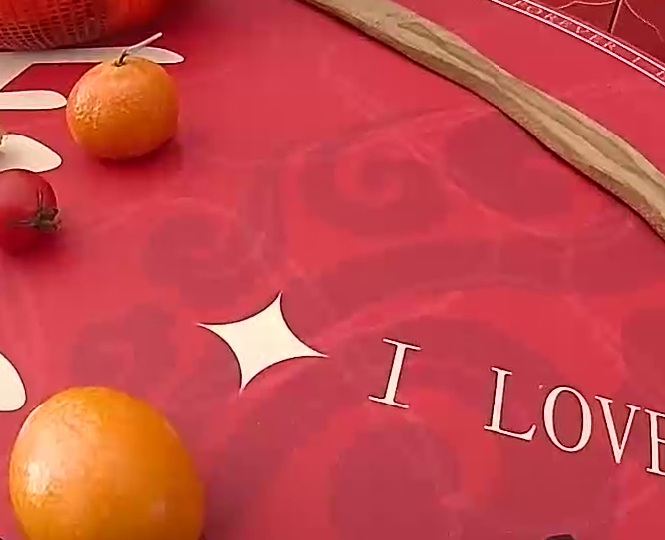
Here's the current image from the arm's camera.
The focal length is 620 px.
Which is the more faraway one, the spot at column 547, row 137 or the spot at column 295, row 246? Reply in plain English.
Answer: That would be the spot at column 547, row 137.
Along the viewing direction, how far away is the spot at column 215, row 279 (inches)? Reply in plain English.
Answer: Its depth is about 6.2 inches.
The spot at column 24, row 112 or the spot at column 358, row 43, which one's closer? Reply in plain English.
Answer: It's the spot at column 24, row 112.
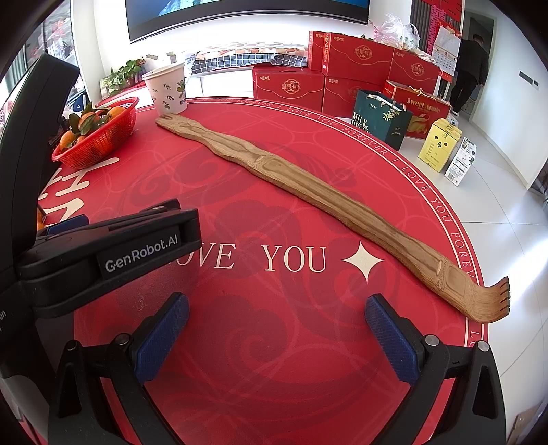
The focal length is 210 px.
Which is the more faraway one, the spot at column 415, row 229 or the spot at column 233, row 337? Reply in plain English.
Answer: That would be the spot at column 415, row 229.
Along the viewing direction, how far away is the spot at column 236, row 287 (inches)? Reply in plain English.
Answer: Its depth is about 4.7 inches.
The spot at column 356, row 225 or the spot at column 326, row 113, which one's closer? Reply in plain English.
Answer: It's the spot at column 356, row 225.
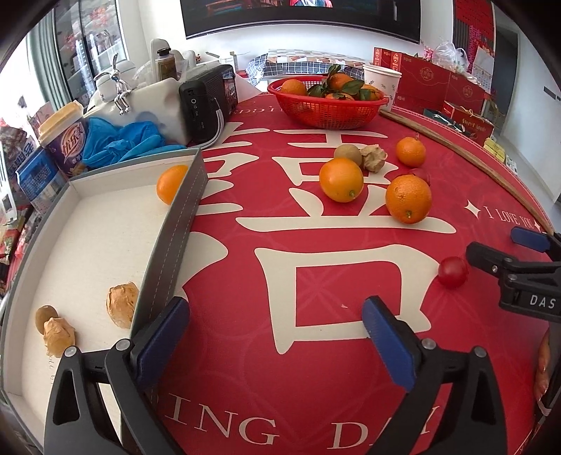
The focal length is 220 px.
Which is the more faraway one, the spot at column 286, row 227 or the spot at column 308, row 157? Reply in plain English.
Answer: That would be the spot at column 308, row 157.
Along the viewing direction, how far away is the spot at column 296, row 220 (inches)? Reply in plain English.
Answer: Its depth is about 6.3 inches.
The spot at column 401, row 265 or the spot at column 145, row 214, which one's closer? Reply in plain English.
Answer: It's the spot at column 401, row 265.
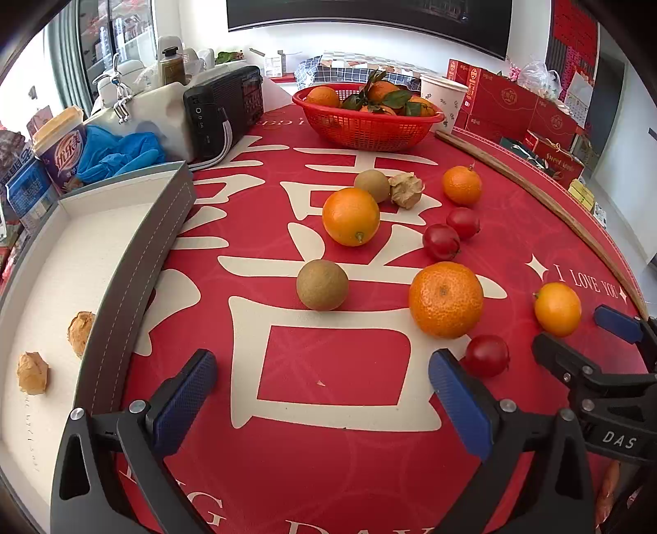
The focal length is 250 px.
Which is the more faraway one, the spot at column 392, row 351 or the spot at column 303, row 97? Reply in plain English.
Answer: That would be the spot at column 303, row 97.
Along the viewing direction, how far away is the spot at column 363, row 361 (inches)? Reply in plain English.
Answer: Its depth is about 4.5 inches.
